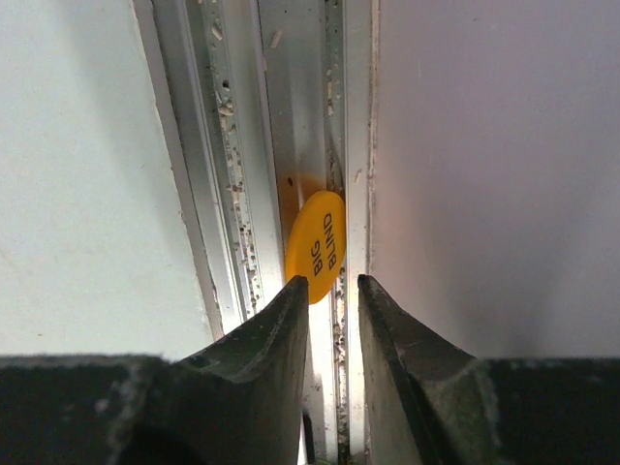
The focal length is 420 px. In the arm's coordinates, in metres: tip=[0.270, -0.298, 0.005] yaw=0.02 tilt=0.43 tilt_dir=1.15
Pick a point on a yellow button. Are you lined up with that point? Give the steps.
Yellow button: at (314, 254)
Spot straight below the gripper: (322, 251)
Offset right in the image ≈ -0.004 m
Offset up in the image ≈ 0.001 m
Image right, in the arm's axes = (cos(yaw), sin(yaw)) = (cos(0.02), sin(0.02)) = (1.000, 0.020)
Image up, in the arm's axes = (-sin(yaw), cos(yaw)) = (-0.020, 1.000)
Move = offset right * image right + offset up * image up = -0.004 * (1.000, 0.020) + 0.001 * (-0.020, 1.000) = (-0.004, 0.001) m
New position = tip + move = (0.270, -0.298) + (-0.004, 0.001) = (0.266, -0.297) m
Distance to move = sqrt((-0.004)^2 + 0.001^2) = 0.004 m
Lined up (within 0.02 m)? 0.004 < 0.02, so yes
